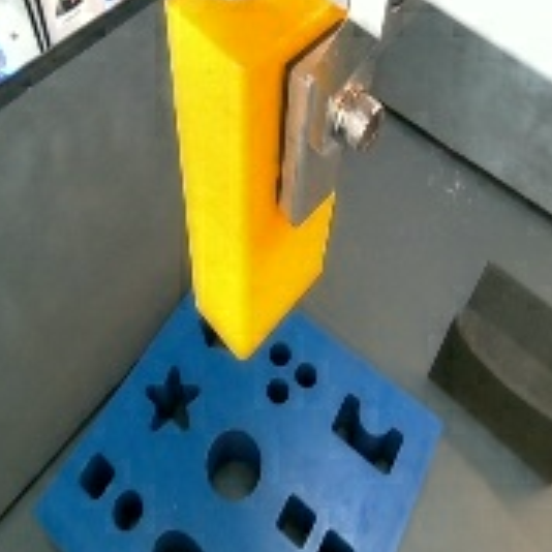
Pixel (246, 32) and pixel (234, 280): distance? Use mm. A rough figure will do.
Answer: 62 millimeters
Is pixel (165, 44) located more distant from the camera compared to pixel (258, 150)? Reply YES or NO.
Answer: YES
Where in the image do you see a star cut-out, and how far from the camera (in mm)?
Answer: (172, 401), 424 millimeters
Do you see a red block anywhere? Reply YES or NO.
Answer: NO
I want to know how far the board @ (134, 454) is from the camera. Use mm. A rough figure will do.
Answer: 375 millimeters
